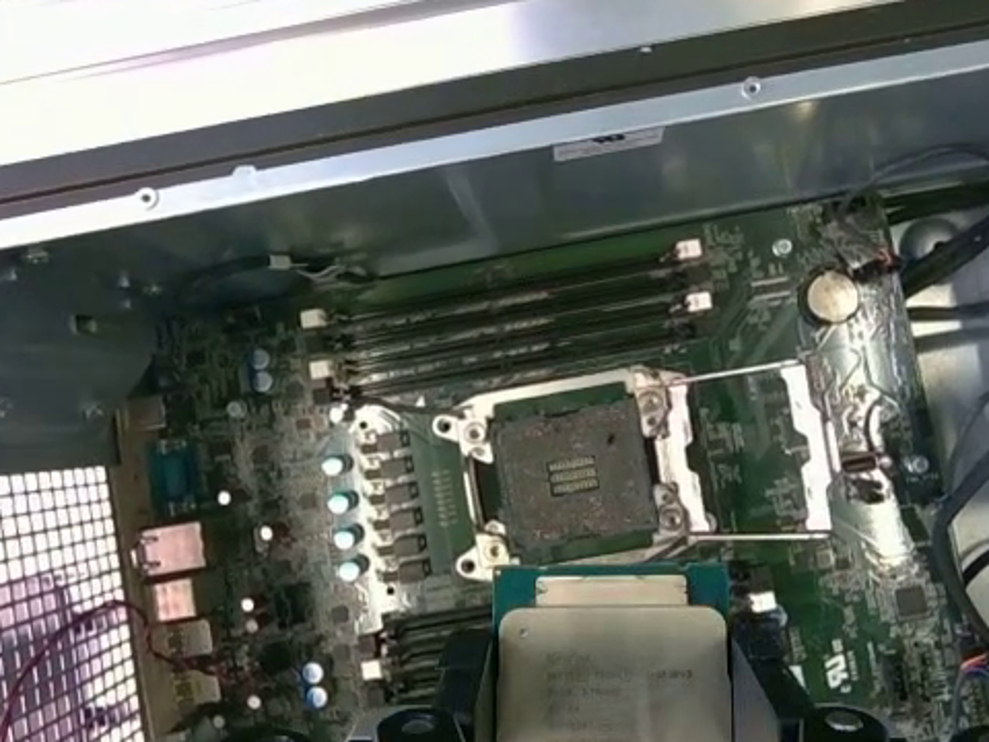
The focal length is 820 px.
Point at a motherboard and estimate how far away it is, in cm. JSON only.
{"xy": [697, 390], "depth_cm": 32.5}
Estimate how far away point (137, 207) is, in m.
0.18
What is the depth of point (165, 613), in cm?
29.4
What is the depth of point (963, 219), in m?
0.34
